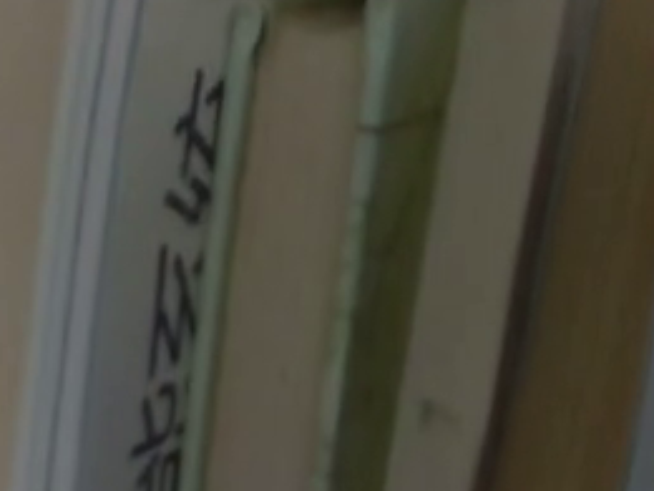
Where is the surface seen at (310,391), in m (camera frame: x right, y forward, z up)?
(-0.002, 0.195, -0.019)

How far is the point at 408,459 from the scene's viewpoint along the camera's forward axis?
8.50 inches

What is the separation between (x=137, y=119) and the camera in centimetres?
17.4

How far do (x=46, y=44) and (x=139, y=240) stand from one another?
28 mm

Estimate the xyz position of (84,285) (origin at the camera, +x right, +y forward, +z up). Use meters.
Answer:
(-0.028, 0.174, -0.005)

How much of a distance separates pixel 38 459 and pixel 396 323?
55mm

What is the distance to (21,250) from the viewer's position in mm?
192

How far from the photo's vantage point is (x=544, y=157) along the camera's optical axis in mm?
207

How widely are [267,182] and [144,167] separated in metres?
0.022

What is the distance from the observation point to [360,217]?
0.621ft

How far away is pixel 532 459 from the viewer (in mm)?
214

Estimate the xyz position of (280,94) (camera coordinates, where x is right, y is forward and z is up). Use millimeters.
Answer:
(-6, 192, 19)

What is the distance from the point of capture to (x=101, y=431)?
0.181 m

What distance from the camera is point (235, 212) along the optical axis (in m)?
0.197

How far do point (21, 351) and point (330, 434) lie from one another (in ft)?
0.135

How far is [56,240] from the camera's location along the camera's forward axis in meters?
0.175

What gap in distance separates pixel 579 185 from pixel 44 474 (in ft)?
0.271
